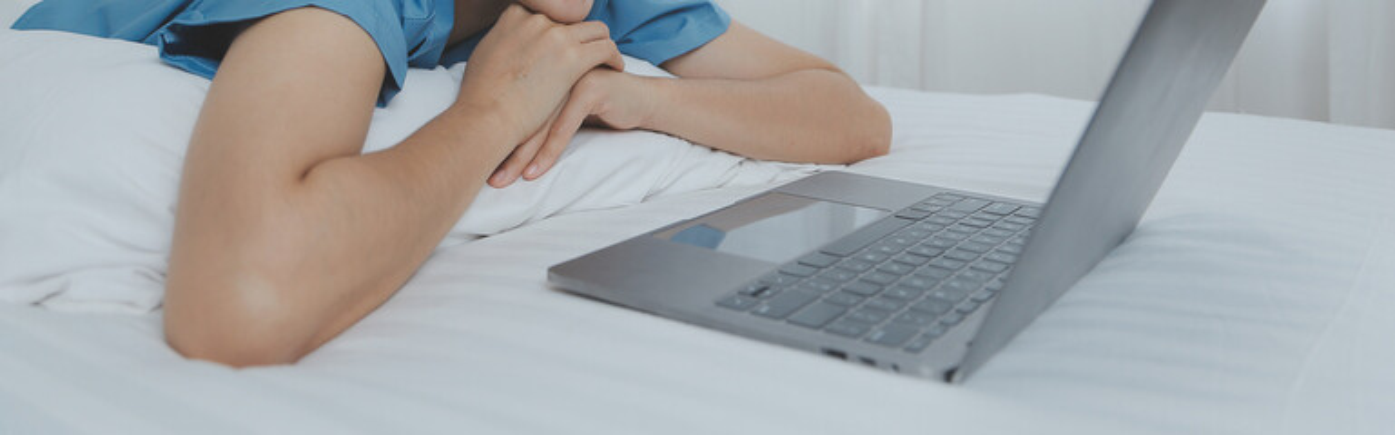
> Determine the length of the laptop touchpad. Roughly is fine.
132 mm
> Estimate the true distance between the keyboard key at pixel [864, 236] and the laptop keyboard at pixel [898, 274]. Roughly is fine.
76 mm
> From this vantage point, how far off is the keyboard key at pixel [864, 236]? Roughly is fine.
954 mm
